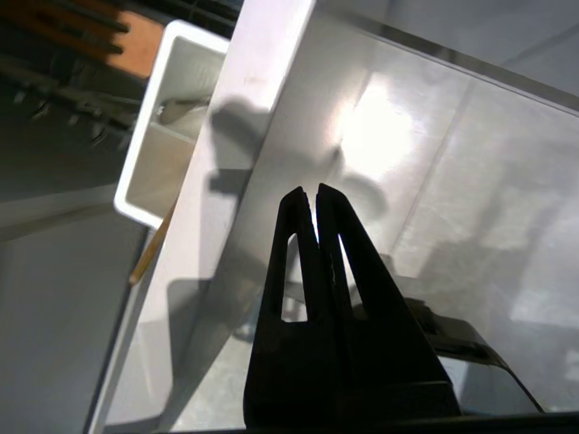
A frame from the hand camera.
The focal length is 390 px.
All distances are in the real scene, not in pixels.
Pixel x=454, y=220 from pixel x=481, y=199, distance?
0.070 metres
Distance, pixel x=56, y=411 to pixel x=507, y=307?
0.865 metres
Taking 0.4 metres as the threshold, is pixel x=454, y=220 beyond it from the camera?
Yes
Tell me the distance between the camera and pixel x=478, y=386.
0.655 metres
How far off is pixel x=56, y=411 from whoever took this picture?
0.408 metres
